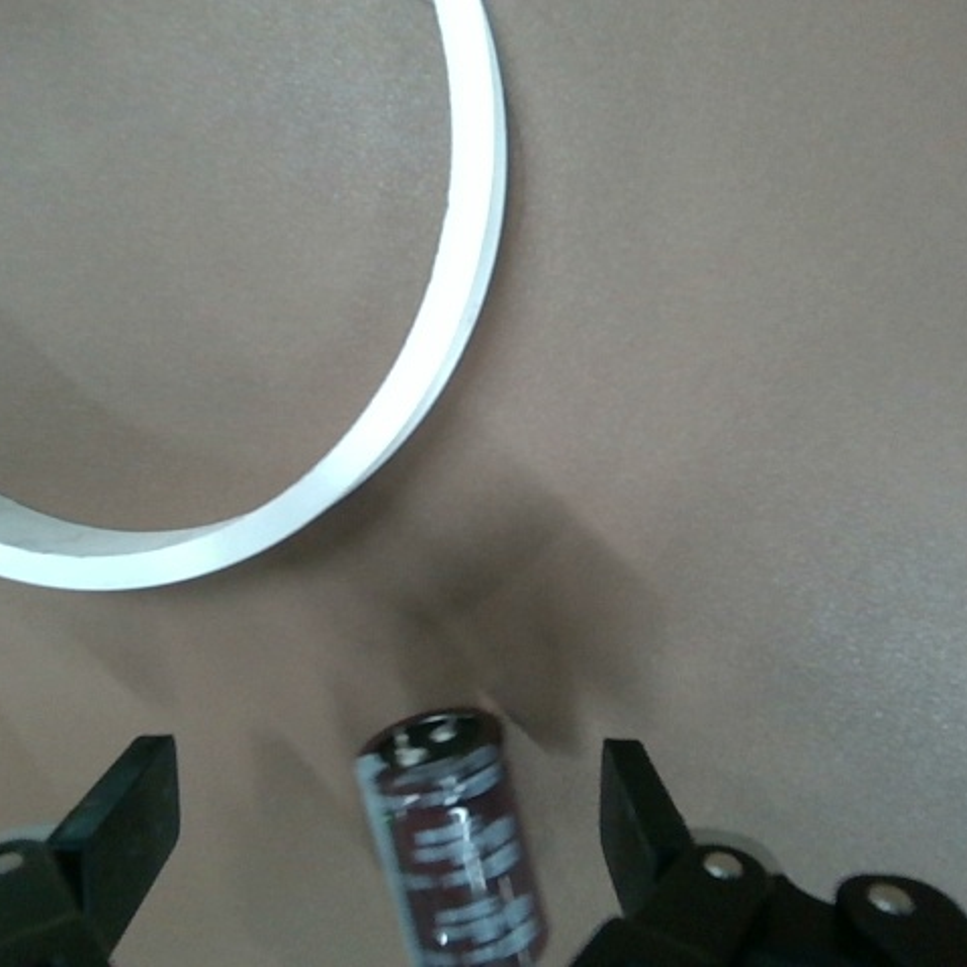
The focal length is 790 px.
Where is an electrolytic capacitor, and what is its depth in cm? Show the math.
Position in the image: (458, 844)
Edge pixels: (382, 862), (520, 830)
Apparent size = sqrt((520 - 382)**2 + (862 - 830)**2) = 142 px
True size ~ 2.7 cm
Depth = focal length * true size / apparent size = 790 * 2.7 / 142 = 15.0 cm
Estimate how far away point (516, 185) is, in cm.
15.0
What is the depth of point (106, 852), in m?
0.121
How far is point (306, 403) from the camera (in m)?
0.164
